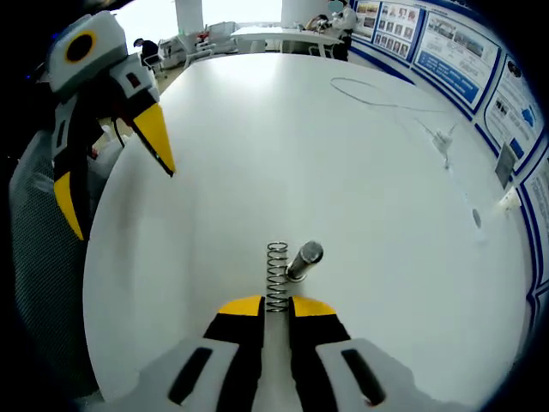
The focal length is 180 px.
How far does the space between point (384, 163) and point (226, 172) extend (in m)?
0.189

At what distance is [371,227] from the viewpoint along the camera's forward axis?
0.152 m

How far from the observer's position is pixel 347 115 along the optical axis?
24.4 centimetres

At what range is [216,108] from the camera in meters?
0.237

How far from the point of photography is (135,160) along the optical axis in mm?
184

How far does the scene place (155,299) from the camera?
4.38 inches

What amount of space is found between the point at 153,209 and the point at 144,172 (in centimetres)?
6.4

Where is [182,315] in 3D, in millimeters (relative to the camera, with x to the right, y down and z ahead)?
(-73, 79, 108)

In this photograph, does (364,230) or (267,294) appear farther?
(364,230)

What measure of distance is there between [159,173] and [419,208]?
0.307m

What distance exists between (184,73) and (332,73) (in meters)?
0.418

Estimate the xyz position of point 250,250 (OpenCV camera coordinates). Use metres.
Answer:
(-0.021, 0.030, 0.138)

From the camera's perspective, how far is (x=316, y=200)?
16.3cm

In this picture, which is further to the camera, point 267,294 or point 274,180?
point 274,180

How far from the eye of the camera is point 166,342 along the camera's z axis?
0.312 ft

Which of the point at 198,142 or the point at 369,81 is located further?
the point at 369,81

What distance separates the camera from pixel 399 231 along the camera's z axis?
0.151 m

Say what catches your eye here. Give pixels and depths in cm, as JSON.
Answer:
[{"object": "upright pin", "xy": [304, 259], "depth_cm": 7.9}]
